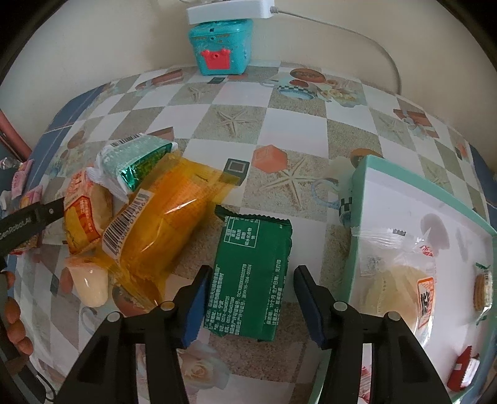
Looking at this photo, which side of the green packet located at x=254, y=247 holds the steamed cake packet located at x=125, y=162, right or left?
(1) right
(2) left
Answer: (2) left
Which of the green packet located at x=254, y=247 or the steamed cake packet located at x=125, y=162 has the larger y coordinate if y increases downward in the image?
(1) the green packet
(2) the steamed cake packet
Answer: (1) the green packet
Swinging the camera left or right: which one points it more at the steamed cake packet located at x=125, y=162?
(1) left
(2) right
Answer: (1) left
